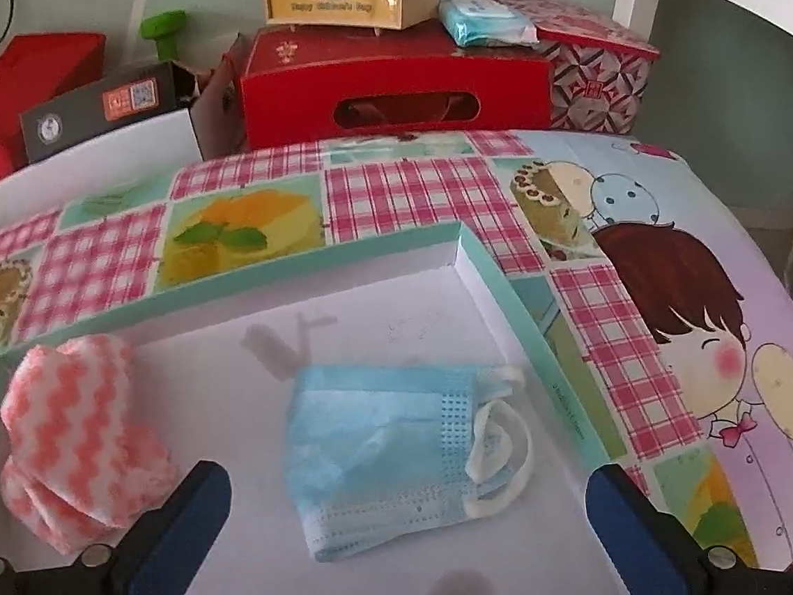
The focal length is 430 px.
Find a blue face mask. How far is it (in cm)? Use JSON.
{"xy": [398, 448], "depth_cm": 15.2}
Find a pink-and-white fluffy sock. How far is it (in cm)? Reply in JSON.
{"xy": [77, 441], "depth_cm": 12.0}
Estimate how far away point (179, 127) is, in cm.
32.1
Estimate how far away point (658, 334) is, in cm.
21.6
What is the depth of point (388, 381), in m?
0.17
